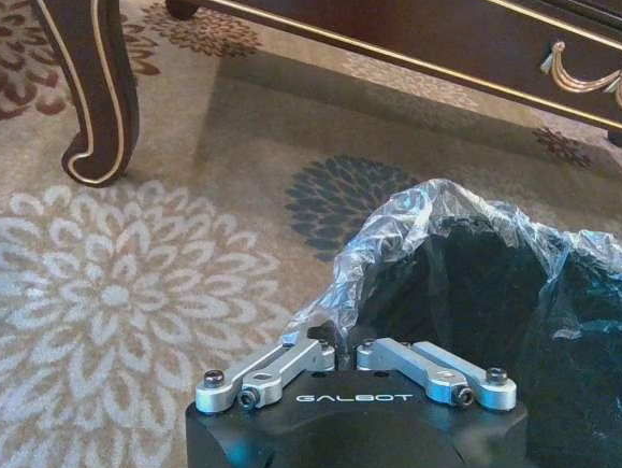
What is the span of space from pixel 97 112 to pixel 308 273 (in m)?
0.372

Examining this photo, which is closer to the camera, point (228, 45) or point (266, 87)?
point (266, 87)

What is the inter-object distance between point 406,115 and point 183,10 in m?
0.662

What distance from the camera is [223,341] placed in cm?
54.2

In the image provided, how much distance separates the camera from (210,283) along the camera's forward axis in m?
0.596

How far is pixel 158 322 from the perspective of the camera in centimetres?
53.4

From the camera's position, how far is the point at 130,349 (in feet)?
1.641

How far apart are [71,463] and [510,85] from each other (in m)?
0.668

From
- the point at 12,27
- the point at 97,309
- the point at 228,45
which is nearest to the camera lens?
the point at 97,309

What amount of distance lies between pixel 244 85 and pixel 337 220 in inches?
17.47

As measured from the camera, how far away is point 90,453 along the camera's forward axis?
0.418 metres

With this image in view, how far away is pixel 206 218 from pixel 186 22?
0.726 metres

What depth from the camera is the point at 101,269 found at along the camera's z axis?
560 millimetres

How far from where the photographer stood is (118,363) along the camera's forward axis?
0.486 metres

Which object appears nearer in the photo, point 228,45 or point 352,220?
point 352,220

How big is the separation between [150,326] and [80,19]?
0.366m

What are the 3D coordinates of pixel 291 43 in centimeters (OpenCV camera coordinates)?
(-5.6, -55.8, 124.2)

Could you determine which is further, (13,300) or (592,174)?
(592,174)

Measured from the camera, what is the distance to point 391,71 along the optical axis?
4.384 ft

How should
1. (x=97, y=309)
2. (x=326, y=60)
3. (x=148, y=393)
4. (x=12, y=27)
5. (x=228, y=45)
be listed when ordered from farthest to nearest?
1. (x=326, y=60)
2. (x=228, y=45)
3. (x=12, y=27)
4. (x=97, y=309)
5. (x=148, y=393)

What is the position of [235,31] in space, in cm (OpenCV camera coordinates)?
(-20.9, -56.3, 118.3)

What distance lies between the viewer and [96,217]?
24.20 inches

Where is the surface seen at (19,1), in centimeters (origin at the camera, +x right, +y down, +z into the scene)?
(-64.6, -51.5, 95.0)
